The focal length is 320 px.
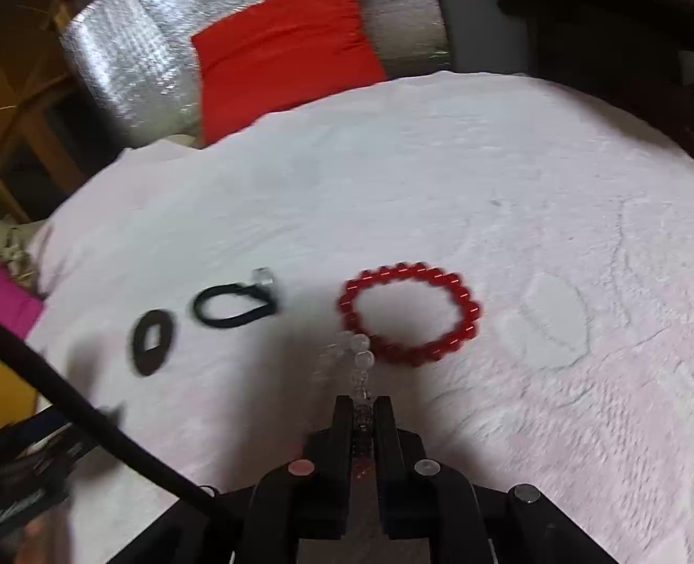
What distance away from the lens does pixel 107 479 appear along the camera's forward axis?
0.136 m

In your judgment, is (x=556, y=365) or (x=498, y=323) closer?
(x=556, y=365)

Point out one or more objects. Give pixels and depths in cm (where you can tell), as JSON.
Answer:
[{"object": "thick dark brown hair tie", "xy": [152, 342]}, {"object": "thin black hair tie", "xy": [234, 304]}, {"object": "white towel", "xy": [511, 186], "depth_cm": 19.2}, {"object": "red bead bracelet", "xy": [408, 313]}]

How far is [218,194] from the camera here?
32.1 cm

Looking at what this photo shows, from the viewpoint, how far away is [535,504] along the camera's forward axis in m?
0.054

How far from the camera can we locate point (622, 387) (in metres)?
0.095

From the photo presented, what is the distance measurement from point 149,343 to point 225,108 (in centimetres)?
58.6

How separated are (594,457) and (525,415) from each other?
36 mm

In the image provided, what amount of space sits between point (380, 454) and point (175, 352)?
158 millimetres

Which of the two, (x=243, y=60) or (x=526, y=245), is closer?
(x=526, y=245)

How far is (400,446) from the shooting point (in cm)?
8.3

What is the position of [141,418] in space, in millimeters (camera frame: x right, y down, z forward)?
(-129, 80, 158)

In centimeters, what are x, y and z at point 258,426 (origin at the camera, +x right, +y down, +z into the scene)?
(-4.2, 6.6, 13.6)

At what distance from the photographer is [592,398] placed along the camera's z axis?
98 mm

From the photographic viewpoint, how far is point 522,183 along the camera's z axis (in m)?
0.191

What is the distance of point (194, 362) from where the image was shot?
0.565 ft

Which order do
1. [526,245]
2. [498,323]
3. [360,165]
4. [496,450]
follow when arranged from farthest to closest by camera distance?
[360,165], [526,245], [498,323], [496,450]

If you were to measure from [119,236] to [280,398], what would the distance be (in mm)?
428
